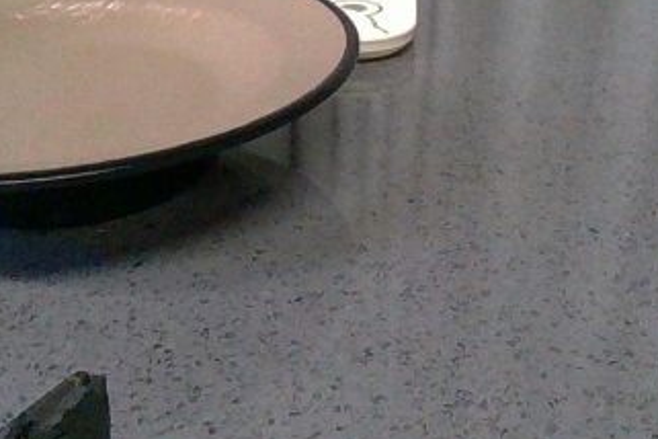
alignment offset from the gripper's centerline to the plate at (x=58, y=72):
5.2 in to the left / 1.8 in down
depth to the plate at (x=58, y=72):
13.1 in
